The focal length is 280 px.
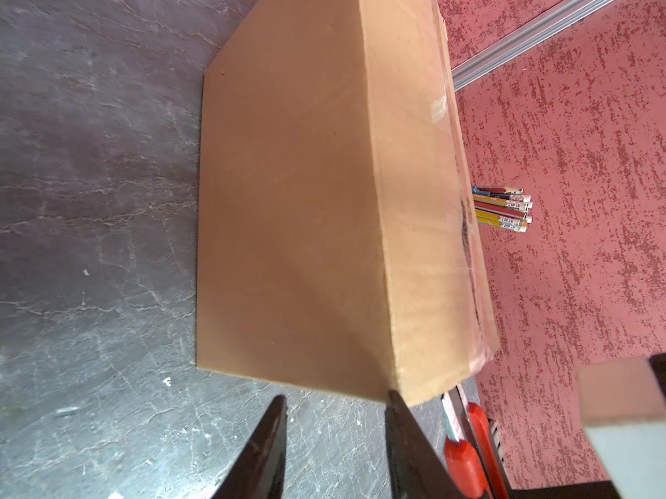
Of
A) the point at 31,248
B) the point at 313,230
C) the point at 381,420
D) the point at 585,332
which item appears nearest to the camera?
the point at 313,230

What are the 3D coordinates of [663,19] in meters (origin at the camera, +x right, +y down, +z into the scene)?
(0.536, -0.349, 0.446)

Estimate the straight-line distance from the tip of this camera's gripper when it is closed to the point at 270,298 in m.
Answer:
0.067

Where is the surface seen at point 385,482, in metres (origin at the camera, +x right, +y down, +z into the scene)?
(0.060, 0.250, 0.323)

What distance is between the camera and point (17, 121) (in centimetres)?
15.8

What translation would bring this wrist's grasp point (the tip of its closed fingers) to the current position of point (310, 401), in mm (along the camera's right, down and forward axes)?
(-22, 84, 174)

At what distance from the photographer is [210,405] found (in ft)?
0.667

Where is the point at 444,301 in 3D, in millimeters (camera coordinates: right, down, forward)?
(49, 21, 122)

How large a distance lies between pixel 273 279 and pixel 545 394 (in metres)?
0.664

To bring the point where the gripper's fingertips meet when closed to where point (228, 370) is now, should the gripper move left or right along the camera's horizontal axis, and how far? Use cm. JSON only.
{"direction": "left", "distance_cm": 6.3}

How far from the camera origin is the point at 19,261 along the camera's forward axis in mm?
149

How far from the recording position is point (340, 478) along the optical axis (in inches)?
10.92

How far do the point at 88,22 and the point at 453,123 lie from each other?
0.819 ft

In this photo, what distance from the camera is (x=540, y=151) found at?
55.7cm

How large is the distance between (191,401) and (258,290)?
103 millimetres

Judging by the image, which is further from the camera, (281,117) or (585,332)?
(585,332)

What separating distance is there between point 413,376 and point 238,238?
0.124 meters

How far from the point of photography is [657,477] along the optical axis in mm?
73

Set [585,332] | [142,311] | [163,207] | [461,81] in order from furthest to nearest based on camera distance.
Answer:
[461,81]
[585,332]
[163,207]
[142,311]

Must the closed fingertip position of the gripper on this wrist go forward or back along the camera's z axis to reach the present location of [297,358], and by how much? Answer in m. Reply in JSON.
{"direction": "forward", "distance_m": 0.034}

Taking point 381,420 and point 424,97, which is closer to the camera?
point 424,97

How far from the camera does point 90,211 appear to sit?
174 millimetres

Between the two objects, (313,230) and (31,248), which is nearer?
(313,230)

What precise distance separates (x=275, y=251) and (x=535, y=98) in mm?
668

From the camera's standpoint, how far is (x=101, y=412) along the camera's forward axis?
6.35 inches

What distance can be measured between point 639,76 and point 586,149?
121 mm

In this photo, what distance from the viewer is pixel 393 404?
8.6 cm
